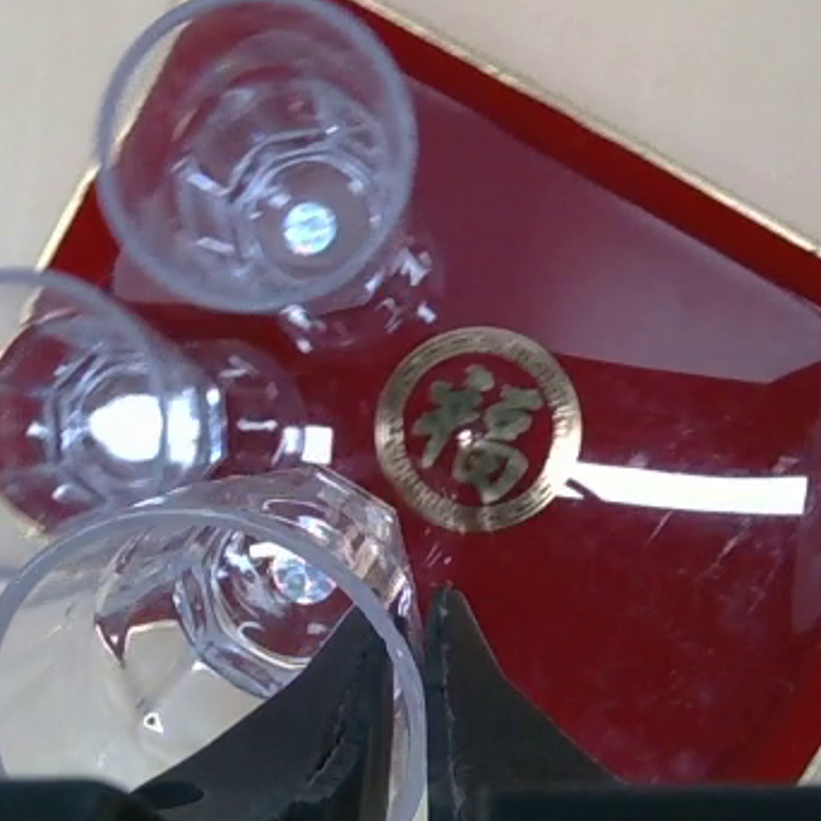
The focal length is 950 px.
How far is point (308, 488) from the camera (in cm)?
24.8
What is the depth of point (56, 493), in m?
0.253
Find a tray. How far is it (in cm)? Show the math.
Location: (754, 438)
Edge pixels: (408, 549), (641, 148)
Size in pixels = sqrt((641 - 408)**2 + (549 - 148)**2) = 464 px
Physical size ~ 12.0 cm
Distance = focal length * physical size / size in pixels = 950 * 12.0 / 464 = 24.6 cm
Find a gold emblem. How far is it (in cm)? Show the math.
Location: (476, 409)
Edge pixels: (406, 502), (550, 358)
Size in pixels = sqrt((550 - 406)**2 + (502 - 358)**2) = 204 px
Physical size ~ 5.5 cm
Distance = focal length * physical size / size in pixels = 950 * 5.5 / 204 = 25.6 cm
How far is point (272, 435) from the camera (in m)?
0.259
